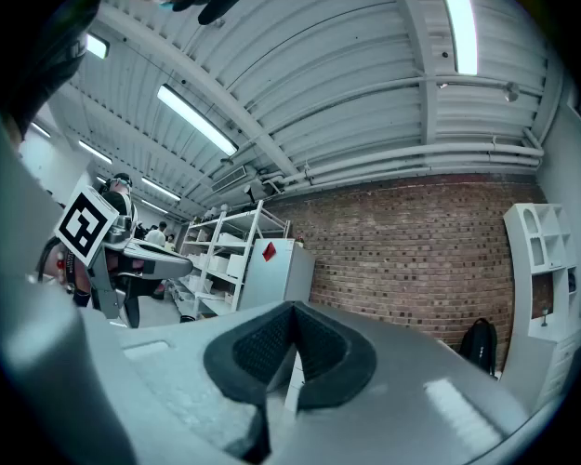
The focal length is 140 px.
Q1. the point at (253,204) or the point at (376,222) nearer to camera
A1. the point at (376,222)

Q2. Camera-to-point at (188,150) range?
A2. 2.40 meters

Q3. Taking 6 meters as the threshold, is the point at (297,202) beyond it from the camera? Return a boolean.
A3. false

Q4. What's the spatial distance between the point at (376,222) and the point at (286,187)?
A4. 1.51 meters

